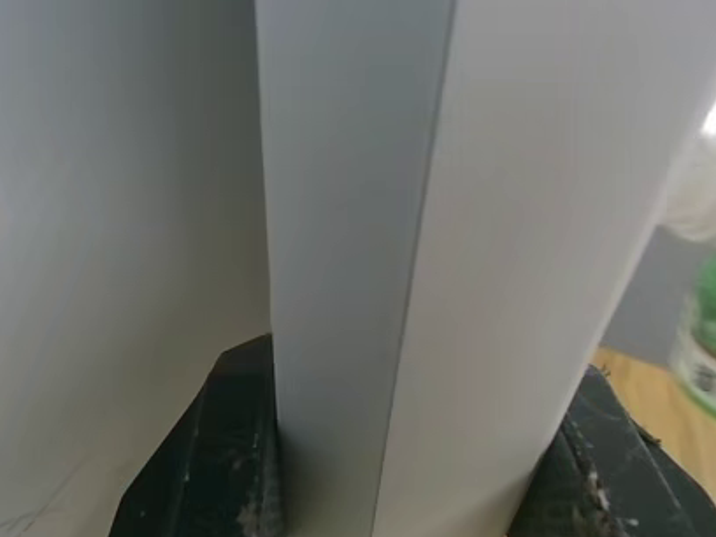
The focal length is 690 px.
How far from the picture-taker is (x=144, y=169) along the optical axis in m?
0.077

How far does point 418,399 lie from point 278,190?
0.073 feet

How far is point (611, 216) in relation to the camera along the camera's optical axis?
0.054 m

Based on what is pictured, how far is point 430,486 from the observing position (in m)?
0.069

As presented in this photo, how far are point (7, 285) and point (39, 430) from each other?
0.064ft

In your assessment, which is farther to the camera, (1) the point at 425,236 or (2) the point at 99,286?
(2) the point at 99,286

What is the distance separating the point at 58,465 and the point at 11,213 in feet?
0.112

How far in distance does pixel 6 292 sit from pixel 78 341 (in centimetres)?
1.2

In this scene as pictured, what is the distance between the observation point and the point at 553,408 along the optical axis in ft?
0.208

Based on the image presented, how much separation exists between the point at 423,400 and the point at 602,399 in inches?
0.85

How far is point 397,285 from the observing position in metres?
0.055

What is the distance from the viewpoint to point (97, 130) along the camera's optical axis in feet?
0.228

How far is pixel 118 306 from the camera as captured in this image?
3.14 inches

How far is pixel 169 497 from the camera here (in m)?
0.062

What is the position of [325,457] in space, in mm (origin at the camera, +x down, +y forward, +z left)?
(19, 68, 3)

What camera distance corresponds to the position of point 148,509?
6.2 cm

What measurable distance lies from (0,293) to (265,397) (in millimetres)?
28

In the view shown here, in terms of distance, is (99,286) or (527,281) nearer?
(527,281)

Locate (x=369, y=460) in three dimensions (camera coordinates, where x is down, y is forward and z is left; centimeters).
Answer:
(1.9, 6.6, -0.1)

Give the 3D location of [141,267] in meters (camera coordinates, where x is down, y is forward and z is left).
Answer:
(0.000, 0.081, 0.026)

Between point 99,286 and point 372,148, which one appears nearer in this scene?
point 372,148
